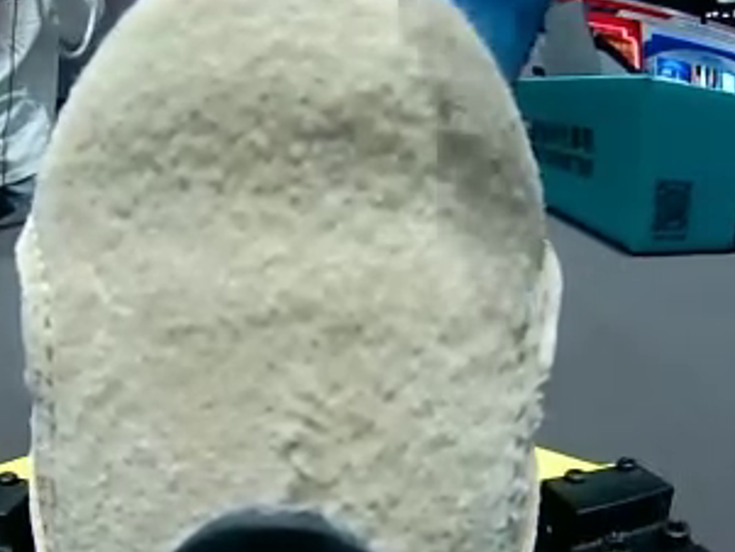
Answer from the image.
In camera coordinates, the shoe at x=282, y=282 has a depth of 5 centimetres.
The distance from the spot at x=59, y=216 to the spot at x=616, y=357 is 24 centimetres.
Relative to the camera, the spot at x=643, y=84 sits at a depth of 34 centimetres.
